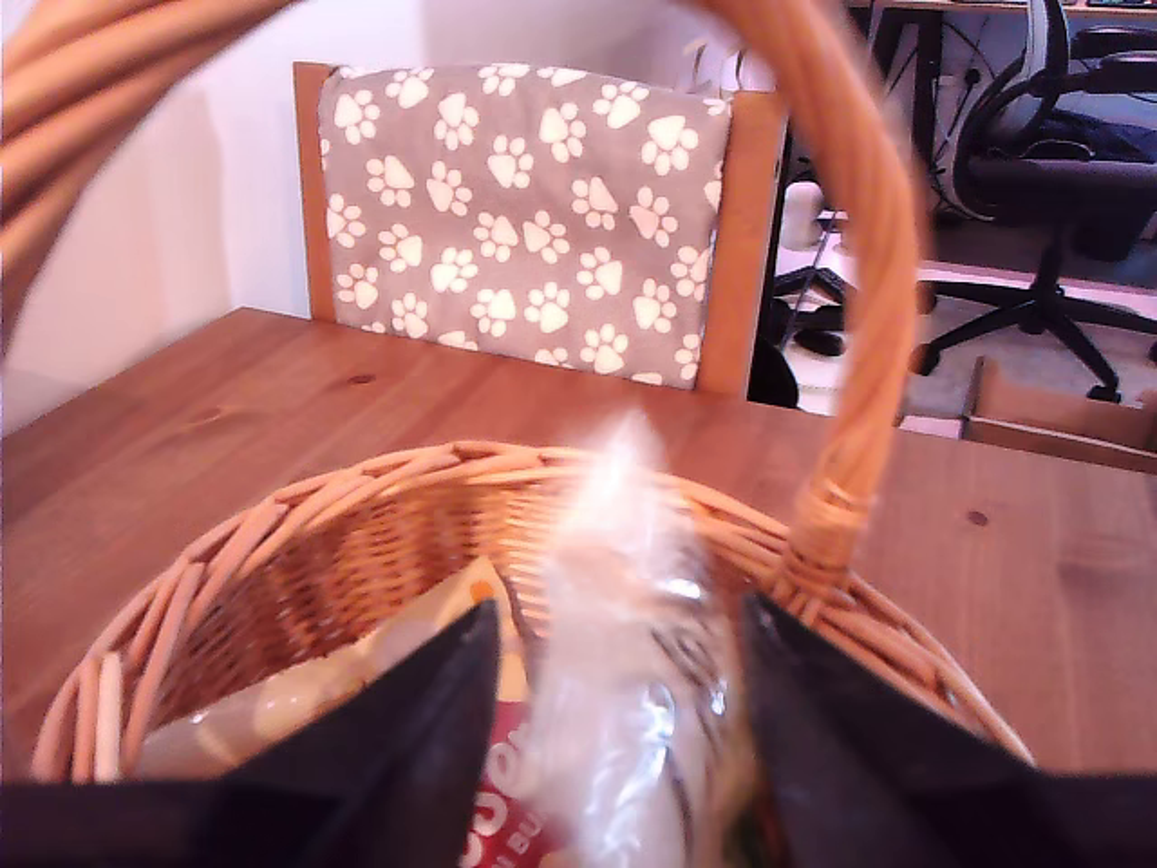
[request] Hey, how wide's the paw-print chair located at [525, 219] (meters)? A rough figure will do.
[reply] 0.18 meters.
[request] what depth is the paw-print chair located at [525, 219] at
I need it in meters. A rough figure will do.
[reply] 0.52 meters.
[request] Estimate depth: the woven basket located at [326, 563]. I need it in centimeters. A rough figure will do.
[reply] 24 centimeters.
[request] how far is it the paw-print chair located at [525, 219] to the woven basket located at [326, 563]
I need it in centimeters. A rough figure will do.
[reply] 33 centimeters.
